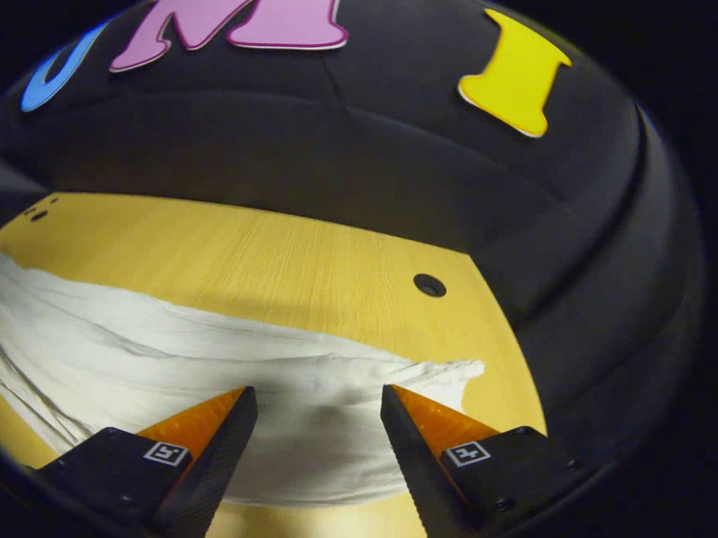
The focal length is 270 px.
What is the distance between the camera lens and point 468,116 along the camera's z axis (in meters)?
0.314

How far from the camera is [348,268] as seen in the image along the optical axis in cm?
39.4

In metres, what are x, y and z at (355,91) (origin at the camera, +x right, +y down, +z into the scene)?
(0.008, -0.285, 0.288)

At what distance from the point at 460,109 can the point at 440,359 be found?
40.2 centimetres

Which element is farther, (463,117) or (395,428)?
(463,117)

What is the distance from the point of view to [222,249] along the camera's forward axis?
0.331 metres

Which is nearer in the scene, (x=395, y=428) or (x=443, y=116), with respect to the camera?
(x=395, y=428)

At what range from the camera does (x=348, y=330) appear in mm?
285

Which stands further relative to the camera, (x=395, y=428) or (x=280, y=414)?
(x=280, y=414)

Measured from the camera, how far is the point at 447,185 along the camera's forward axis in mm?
429

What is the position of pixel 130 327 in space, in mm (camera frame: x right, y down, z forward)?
(-218, 63, 173)

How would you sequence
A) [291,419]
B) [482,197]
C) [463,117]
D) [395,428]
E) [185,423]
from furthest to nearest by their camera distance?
[482,197] > [463,117] > [291,419] > [395,428] > [185,423]

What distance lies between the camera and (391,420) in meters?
0.116

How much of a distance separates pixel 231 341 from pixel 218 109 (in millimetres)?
381

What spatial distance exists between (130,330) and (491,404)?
0.411 metres

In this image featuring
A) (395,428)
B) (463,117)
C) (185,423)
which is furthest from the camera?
(463,117)

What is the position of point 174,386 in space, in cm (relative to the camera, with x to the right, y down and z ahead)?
(-14.4, 10.8, 14.8)

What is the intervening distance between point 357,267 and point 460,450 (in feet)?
1.144

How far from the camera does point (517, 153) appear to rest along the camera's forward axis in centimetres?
35.5

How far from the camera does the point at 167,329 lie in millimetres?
192

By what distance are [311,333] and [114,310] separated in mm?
220

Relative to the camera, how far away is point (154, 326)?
0.615 ft

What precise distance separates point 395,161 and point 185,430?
1.455 ft
